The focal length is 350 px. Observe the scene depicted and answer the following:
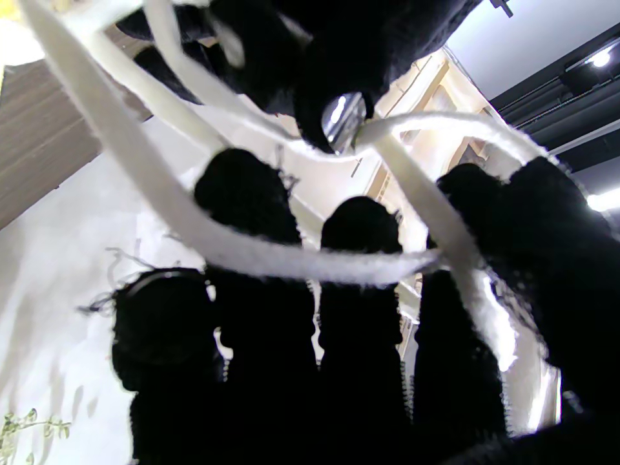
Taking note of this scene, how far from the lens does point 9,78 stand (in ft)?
0.734

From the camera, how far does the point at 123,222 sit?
43.4 centimetres

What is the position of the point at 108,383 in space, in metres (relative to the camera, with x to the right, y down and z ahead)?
(-0.216, 0.163, 0.382)

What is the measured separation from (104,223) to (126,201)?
1.41 inches

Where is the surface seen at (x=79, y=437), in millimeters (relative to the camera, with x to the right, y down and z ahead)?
(-232, 206, 356)

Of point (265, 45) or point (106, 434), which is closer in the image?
point (265, 45)

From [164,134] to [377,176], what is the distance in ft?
1.316

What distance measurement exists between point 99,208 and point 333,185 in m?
0.367

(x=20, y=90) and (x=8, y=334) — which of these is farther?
(x=8, y=334)

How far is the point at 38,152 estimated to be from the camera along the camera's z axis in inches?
12.35

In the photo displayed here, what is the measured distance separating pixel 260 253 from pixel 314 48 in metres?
0.058

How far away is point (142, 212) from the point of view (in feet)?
1.470

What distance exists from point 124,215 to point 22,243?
10.1 cm

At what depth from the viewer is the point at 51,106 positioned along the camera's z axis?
28.5cm

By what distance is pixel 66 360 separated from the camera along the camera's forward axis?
37.0cm

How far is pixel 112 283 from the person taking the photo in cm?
41.0

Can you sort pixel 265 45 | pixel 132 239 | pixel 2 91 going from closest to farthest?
pixel 265 45 < pixel 2 91 < pixel 132 239

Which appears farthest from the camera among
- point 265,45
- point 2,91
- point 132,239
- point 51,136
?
point 132,239

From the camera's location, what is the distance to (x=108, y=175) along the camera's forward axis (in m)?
0.438

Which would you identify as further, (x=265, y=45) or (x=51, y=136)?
(x=51, y=136)

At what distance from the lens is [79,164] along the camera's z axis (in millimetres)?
411

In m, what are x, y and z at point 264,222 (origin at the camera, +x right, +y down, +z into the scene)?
(-0.010, -0.002, 0.076)

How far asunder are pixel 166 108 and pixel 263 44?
0.039 m
